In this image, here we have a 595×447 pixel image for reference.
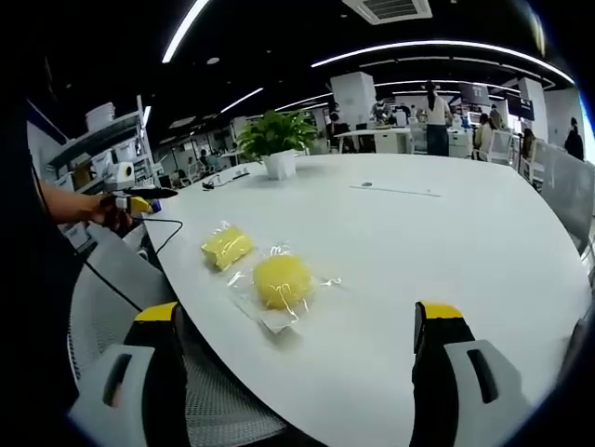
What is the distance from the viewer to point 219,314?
24.8cm

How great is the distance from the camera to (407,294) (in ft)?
0.70

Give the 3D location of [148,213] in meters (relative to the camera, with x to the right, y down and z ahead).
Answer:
(-1.041, -0.044, 1.061)

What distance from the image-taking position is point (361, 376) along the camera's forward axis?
0.14m

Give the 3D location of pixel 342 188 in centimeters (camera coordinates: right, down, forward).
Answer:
(14.1, -10.2, 62.2)

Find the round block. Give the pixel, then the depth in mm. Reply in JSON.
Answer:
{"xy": [282, 280], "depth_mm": 240}

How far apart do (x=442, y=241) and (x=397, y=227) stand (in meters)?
0.10

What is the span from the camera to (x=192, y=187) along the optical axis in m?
1.46

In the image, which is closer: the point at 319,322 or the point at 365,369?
the point at 365,369

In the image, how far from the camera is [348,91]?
444.7 centimetres

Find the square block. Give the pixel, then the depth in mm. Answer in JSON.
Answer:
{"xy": [227, 248], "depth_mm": 357}

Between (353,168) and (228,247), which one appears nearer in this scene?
(228,247)

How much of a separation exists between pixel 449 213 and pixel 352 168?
55.8 cm

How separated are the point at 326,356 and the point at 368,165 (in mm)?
838

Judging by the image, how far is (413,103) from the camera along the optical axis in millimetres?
4557

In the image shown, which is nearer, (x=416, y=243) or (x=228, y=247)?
(x=416, y=243)

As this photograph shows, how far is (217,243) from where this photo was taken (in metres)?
0.38

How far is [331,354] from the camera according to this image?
170 mm

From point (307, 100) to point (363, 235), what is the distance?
6.09m
